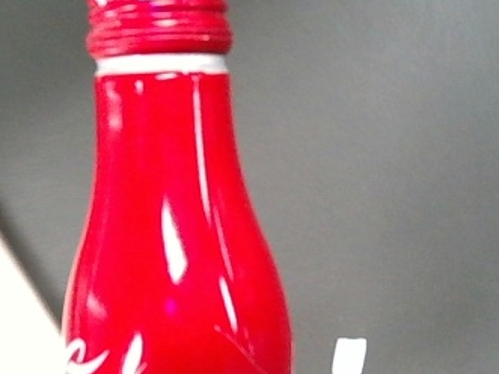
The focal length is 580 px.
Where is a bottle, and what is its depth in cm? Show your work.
Pixel: (177, 318)
Endpoints: (70, 282), (279, 282)
Span in the image = 279 - 70 = 209 px
Real span ≈ 4.4 cm
Depth = focal length · real span / span in the image = 580 · 4.4 / 209 = 12.2 cm
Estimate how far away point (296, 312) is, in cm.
35.1
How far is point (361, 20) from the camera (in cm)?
32.4
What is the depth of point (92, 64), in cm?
33.7
